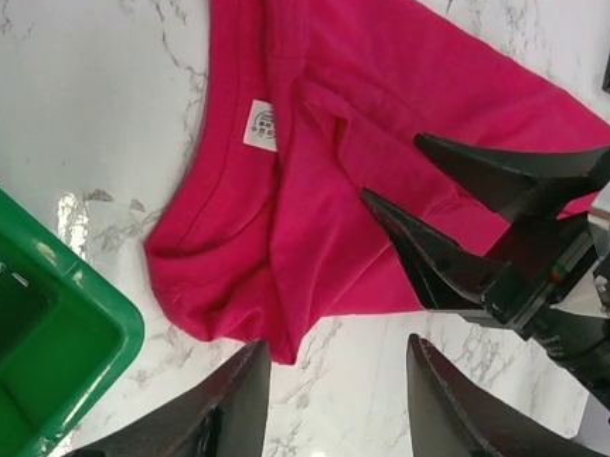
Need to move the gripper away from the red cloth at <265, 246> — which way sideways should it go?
right
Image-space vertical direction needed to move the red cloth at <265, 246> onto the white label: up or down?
up
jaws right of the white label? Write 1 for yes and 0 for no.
1
